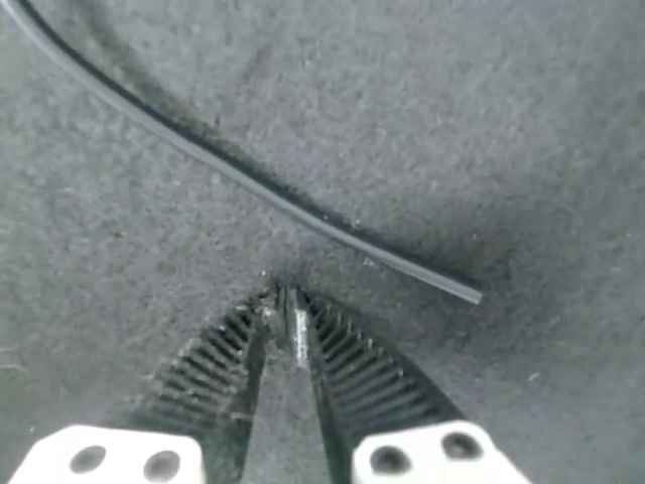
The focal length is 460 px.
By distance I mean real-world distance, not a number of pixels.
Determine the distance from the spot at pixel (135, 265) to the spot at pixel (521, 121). about 3.7 inches
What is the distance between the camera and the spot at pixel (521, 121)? about 3.7 inches
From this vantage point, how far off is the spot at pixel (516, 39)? about 3.4 inches
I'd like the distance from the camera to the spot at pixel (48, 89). about 3.8 inches
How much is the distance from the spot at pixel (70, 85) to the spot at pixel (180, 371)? about 2.5 inches
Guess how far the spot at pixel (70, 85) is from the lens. about 3.7 inches
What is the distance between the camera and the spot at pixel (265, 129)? about 3.9 inches
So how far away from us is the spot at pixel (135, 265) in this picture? about 4.5 inches
